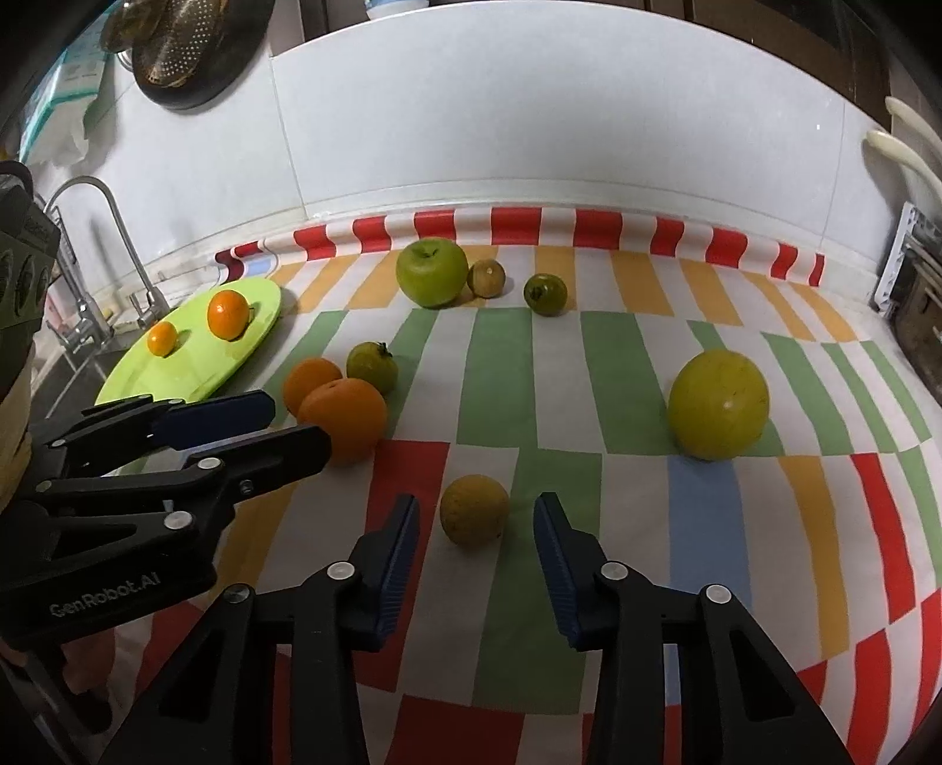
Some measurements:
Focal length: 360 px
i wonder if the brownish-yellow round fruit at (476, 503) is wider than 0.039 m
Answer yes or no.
No
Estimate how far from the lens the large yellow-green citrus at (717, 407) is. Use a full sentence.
The range from the camera to the large yellow-green citrus at (717, 407) is 0.123 m.
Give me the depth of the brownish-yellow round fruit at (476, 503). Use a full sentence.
Seen from the camera, the brownish-yellow round fruit at (476, 503) lies at a depth of 0.124 m.
